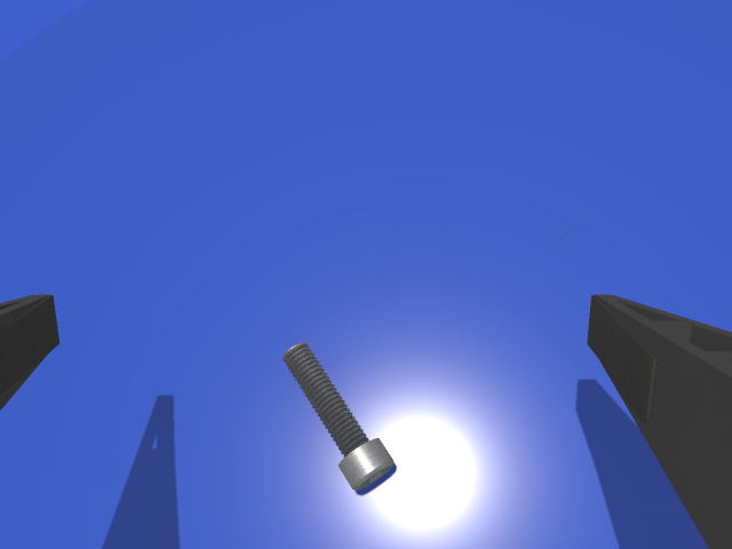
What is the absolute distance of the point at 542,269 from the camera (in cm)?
19.4

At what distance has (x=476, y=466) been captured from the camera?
17.7 centimetres

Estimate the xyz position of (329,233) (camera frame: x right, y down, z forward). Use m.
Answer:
(-0.011, -0.012, 0.207)

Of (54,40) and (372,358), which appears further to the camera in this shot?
(54,40)

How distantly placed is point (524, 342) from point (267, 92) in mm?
116

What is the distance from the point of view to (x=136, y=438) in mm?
191

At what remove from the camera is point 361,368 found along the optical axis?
190 millimetres

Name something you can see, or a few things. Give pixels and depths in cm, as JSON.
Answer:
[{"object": "bolt", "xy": [339, 421], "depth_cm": 17.6}]

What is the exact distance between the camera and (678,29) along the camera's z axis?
218mm

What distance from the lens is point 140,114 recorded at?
0.232m

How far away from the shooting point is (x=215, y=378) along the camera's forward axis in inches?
7.65

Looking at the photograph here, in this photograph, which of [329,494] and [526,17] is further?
[526,17]

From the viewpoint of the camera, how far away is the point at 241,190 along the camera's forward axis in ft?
0.710

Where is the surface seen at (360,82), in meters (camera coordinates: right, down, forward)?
(-0.002, -0.062, 0.226)

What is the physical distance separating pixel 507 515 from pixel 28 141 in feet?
0.629

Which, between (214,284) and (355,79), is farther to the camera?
(355,79)

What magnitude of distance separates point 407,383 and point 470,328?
0.075 ft

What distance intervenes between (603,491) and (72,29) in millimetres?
231
